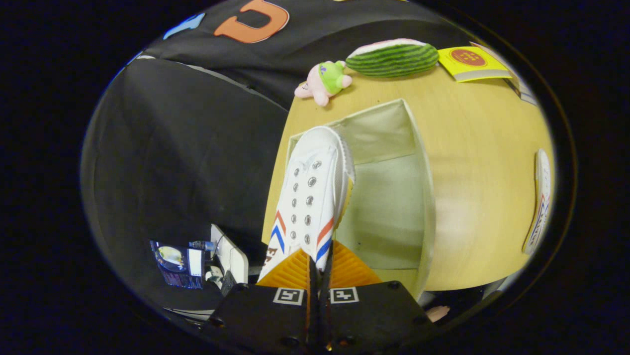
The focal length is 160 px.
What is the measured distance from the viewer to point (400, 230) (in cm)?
25.7

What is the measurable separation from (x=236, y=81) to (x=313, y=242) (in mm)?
931

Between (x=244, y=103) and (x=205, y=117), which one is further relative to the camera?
(x=244, y=103)

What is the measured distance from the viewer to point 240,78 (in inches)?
24.00

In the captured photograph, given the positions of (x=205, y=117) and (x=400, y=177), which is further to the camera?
(x=205, y=117)

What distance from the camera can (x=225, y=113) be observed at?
2.365 ft

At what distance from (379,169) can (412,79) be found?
0.344m

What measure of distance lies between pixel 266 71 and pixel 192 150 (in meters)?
0.610

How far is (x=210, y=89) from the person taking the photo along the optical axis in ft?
1.914

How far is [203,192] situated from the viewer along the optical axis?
2.652ft

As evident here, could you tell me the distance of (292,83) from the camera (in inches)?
26.62

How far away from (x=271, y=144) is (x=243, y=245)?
2.897 ft

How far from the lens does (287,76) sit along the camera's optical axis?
625 millimetres

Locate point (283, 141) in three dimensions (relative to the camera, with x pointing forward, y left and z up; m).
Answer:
(0.609, 0.125, 0.161)

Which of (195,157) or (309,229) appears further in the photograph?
(195,157)

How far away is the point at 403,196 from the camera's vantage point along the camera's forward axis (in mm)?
274

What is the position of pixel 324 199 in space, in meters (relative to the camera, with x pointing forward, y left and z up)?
(0.118, -0.007, -0.019)
